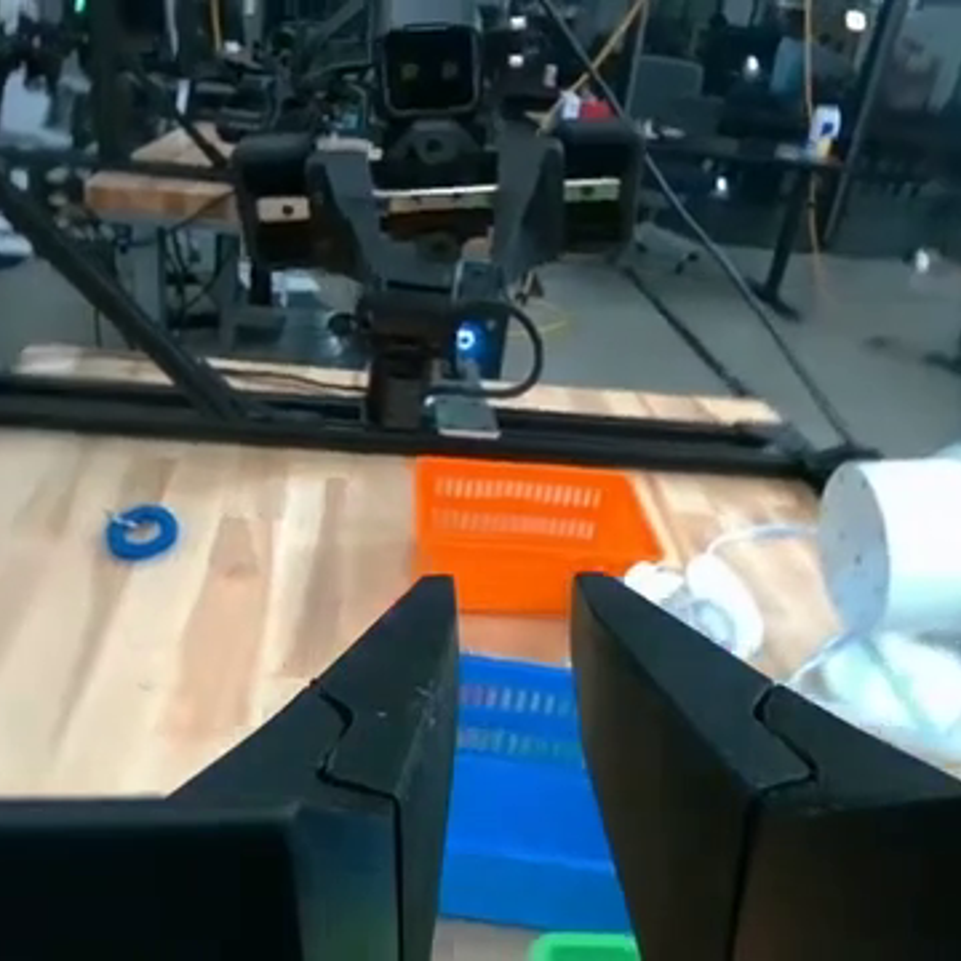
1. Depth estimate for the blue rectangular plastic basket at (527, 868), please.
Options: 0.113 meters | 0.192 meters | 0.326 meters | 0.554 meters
0.326 meters
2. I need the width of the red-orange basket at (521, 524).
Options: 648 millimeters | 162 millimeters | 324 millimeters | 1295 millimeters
162 millimeters
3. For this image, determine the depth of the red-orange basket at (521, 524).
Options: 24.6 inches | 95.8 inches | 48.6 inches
24.6 inches
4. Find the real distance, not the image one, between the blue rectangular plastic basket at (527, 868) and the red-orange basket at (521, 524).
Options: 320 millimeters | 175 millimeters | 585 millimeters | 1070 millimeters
320 millimeters
